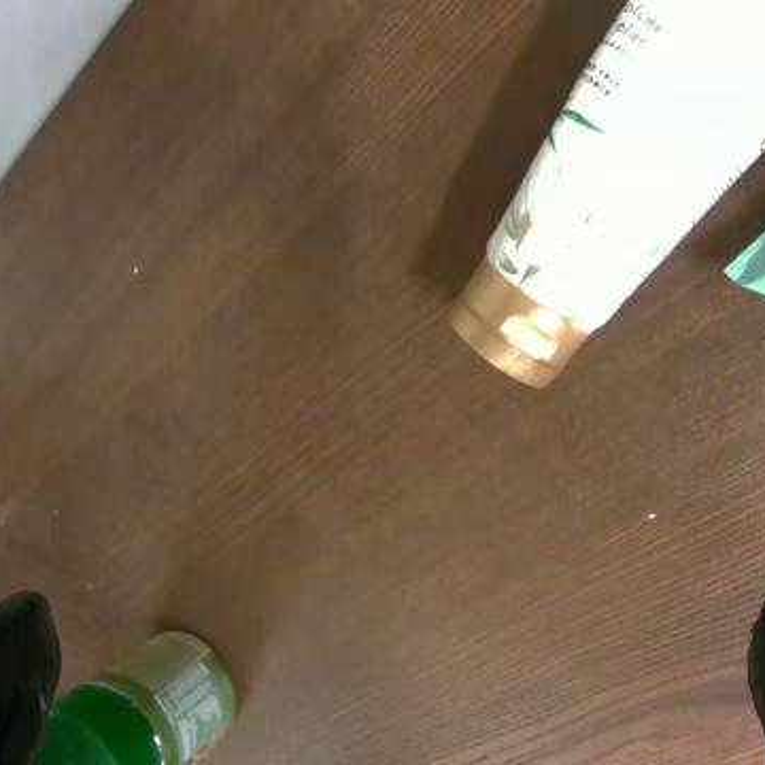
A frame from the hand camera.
To carry something from the tube at (706,66) over to the green-lidded jar at (149,712), which direction in the camera image does the arm travel, left or right?
left
Facing the camera, which way do I nudge the green-lidded jar at (149,712) so it gets nearer the tube at (706,66), my right or left?
left
